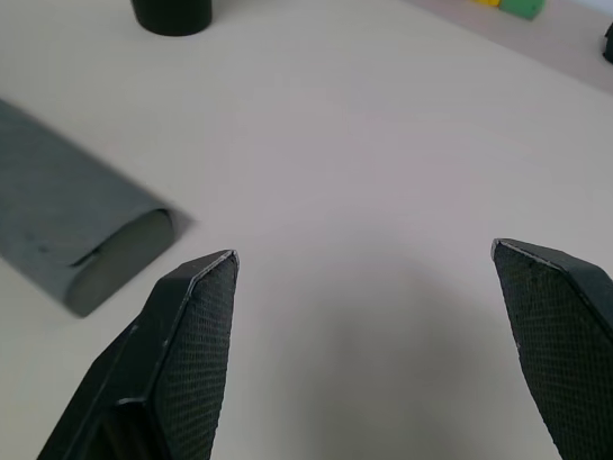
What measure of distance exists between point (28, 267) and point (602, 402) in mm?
197

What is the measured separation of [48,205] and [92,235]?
0.03 metres

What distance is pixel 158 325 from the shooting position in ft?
0.22

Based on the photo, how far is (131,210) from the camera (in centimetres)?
19.4

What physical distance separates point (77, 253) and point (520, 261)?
0.529 feet

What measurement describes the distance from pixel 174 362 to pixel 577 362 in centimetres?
6.2

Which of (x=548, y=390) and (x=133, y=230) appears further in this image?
(x=133, y=230)

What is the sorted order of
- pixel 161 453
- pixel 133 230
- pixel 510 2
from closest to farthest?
pixel 161 453 → pixel 133 230 → pixel 510 2

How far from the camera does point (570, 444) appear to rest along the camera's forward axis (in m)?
0.07

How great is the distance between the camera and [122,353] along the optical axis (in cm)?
6.3

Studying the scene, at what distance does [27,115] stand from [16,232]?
0.12 meters

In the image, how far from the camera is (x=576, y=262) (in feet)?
0.25

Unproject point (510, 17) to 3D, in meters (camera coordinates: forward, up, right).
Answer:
(0.483, 0.234, 0.224)

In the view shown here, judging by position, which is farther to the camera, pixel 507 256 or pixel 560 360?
pixel 507 256

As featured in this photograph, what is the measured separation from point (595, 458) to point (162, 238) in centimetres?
18.8

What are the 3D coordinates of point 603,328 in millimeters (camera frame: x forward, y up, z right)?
(62, -14, 43)

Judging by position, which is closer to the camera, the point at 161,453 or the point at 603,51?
the point at 161,453

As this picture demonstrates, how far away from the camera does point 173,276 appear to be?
78mm

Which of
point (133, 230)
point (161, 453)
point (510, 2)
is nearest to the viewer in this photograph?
point (161, 453)

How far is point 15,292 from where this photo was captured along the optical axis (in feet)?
0.65

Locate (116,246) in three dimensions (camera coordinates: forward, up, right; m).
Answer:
(0.188, -0.007, -0.079)

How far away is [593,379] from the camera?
0.210ft

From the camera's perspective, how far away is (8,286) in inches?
7.85
